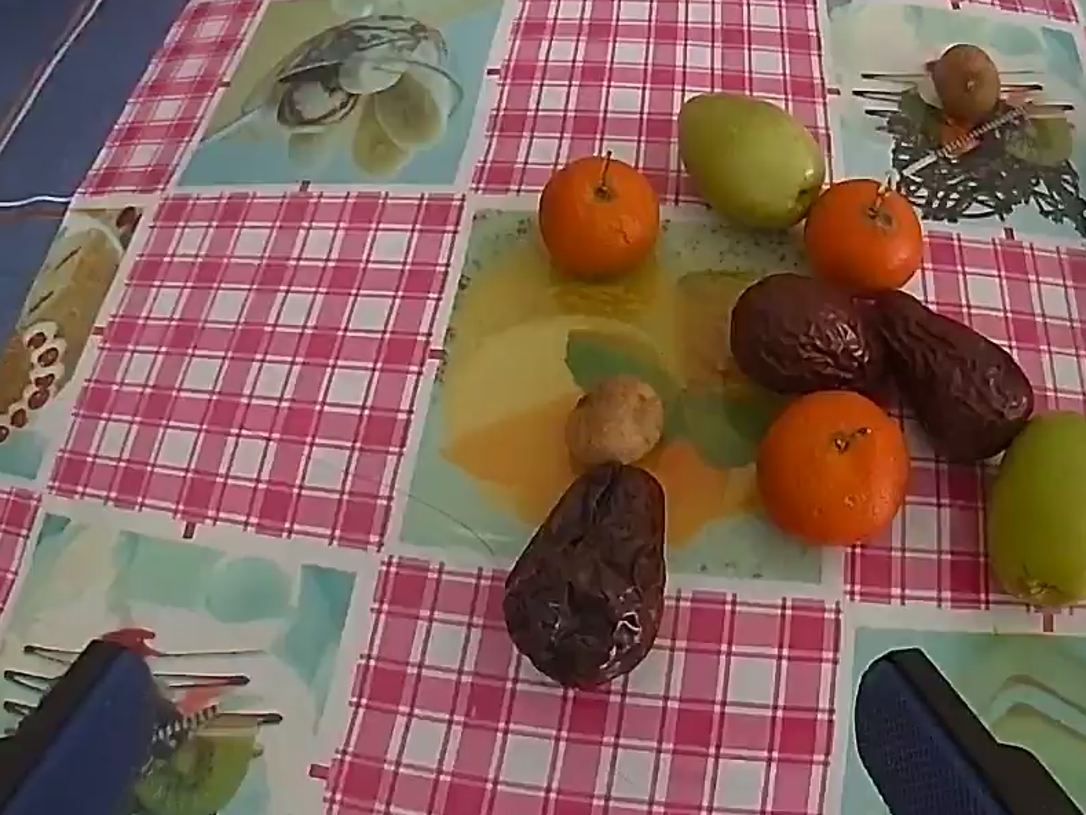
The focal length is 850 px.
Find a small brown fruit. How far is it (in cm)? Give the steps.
Position in the image: (615, 424)
Edge pixels: (565, 431), (665, 413)
Apparent size = √((665 − 565)² + (431 − 413)²) = 102 px
True size ≈ 2.6 cm
Distance from the camera = focal length × true size ÷ apparent size = 850 × 2.6 ÷ 102 = 21.7 cm
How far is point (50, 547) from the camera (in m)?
0.237
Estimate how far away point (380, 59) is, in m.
0.313
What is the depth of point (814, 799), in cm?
17.4
